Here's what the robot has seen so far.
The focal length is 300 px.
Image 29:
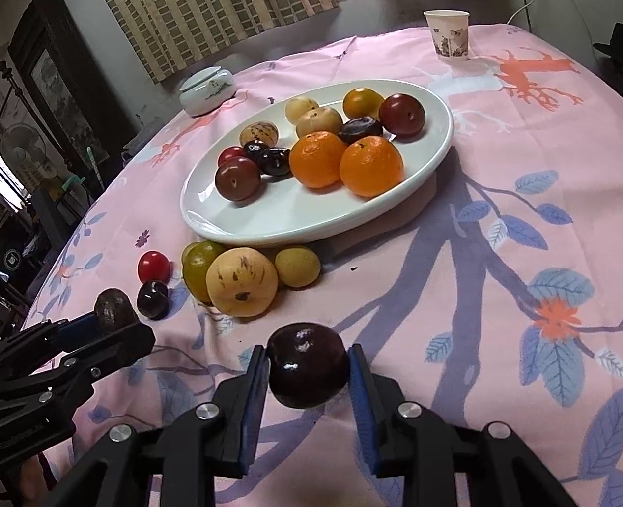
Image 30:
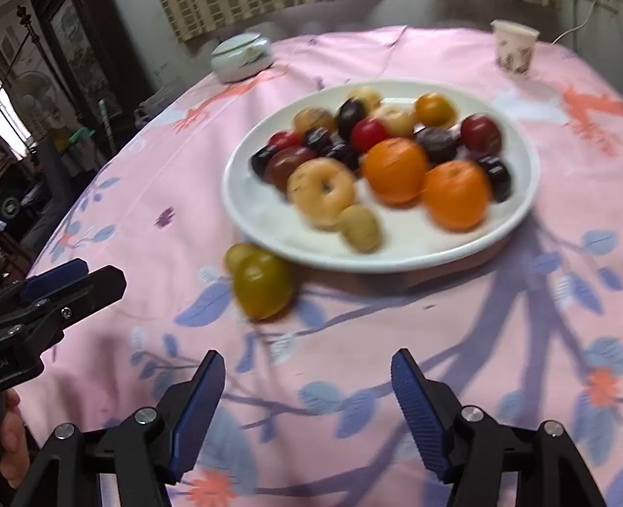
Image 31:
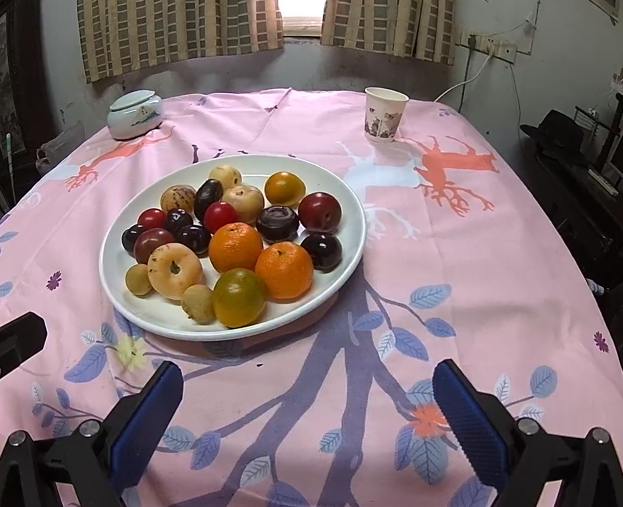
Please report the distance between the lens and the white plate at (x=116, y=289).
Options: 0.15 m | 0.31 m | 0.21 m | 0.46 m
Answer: 0.21 m
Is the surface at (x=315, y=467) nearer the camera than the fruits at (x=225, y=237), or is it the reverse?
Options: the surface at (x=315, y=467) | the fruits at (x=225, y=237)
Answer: the surface at (x=315, y=467)
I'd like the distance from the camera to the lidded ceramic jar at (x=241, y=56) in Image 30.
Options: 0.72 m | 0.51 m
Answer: 0.51 m
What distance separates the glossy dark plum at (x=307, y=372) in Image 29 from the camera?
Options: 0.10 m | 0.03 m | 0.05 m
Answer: 0.10 m
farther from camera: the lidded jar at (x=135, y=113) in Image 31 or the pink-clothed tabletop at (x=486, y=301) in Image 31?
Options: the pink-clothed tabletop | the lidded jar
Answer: the lidded jar
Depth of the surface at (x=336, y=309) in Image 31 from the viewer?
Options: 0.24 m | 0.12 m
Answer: 0.24 m
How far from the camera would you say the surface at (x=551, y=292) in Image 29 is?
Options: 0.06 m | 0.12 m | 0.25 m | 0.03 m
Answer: 0.12 m
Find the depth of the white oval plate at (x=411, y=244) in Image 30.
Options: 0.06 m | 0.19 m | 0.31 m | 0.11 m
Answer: 0.19 m
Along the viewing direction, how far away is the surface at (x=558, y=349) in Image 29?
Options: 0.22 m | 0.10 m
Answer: 0.10 m
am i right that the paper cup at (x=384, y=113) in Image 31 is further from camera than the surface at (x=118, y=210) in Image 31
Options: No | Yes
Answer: Yes
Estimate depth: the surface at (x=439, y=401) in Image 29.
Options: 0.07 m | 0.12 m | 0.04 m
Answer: 0.12 m
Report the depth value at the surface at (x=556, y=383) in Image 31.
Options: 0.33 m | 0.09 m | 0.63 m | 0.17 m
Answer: 0.17 m
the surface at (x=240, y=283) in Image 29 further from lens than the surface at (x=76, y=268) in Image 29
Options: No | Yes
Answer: No
